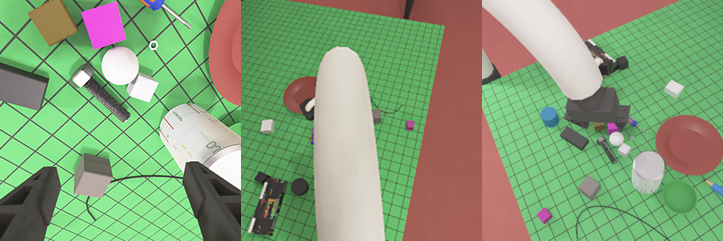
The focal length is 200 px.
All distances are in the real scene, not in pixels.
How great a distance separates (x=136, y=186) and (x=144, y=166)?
42 millimetres

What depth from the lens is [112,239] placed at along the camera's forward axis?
0.384 metres

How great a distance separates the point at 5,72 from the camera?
19.7 centimetres

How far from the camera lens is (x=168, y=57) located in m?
0.238

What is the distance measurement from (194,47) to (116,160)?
0.616 feet

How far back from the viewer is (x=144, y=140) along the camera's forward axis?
289 millimetres

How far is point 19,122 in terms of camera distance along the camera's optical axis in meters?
0.243

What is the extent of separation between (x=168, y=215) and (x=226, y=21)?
0.343 metres

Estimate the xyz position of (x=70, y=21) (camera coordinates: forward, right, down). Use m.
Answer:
(0.177, -0.044, -0.088)

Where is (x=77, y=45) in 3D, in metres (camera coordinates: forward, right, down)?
(0.215, -0.046, -0.081)

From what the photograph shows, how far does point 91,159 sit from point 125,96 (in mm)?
99

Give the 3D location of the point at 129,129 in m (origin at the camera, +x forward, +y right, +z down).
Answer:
(0.275, 0.013, 0.012)

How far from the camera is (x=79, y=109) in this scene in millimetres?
249

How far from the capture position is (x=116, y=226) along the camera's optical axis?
368mm

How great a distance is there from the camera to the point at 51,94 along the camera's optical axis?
0.235m

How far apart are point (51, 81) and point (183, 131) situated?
0.162 metres

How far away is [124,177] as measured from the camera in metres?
0.315
